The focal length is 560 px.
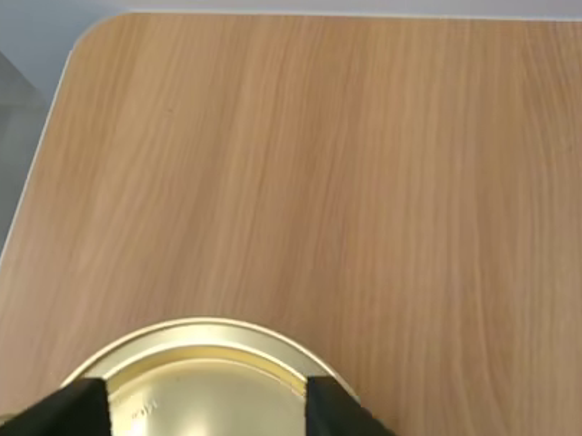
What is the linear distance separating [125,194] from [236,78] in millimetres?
113

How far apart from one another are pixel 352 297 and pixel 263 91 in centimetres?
15.9

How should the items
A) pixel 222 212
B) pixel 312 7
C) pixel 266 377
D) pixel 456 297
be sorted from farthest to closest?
1. pixel 312 7
2. pixel 222 212
3. pixel 456 297
4. pixel 266 377

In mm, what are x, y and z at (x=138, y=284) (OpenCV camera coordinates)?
(-96, 42, 348)

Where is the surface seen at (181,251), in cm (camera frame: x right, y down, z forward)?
(-7.0, 2.1, 35.4)

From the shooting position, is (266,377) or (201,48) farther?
(201,48)

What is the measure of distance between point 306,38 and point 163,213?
0.529 ft

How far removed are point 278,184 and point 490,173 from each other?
5.16 inches

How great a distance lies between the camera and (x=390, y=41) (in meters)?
0.40

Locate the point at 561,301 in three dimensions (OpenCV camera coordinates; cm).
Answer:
(15.0, 4.7, 31.3)

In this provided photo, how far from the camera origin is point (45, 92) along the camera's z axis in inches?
22.40

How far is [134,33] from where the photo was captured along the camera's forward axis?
1.406 feet

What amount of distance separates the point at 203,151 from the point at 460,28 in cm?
19.3

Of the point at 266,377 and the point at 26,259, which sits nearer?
the point at 266,377

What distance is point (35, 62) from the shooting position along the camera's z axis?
51.8 centimetres

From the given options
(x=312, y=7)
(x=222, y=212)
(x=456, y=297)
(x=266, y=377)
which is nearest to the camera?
(x=266, y=377)

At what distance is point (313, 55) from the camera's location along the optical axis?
399mm

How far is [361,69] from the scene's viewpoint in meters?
0.39

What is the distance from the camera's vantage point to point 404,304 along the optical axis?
1.059 ft

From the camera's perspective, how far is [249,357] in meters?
0.25

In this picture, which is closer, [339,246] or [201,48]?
[339,246]

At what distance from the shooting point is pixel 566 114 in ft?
1.17

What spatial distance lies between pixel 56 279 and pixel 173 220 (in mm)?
86
